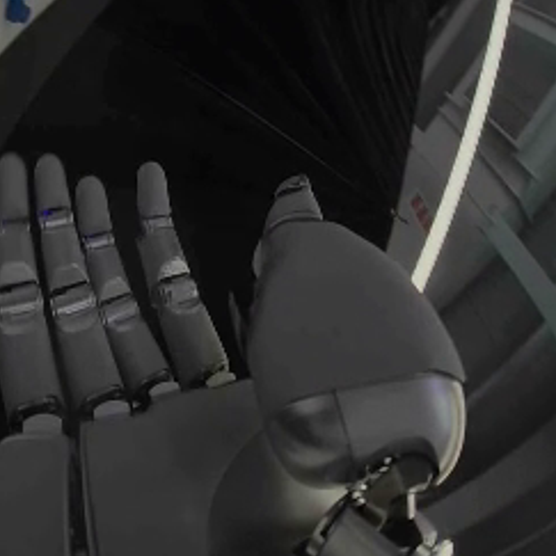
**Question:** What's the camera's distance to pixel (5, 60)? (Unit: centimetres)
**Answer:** 21.4 centimetres

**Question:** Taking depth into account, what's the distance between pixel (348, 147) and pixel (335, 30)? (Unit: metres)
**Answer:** 0.342 metres

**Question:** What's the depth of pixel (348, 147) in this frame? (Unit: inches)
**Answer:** 42.5 inches

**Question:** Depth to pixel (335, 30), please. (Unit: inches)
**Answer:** 36.0 inches

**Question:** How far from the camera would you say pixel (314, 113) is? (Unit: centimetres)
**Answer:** 97.0 centimetres

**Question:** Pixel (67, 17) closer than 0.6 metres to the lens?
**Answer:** Yes

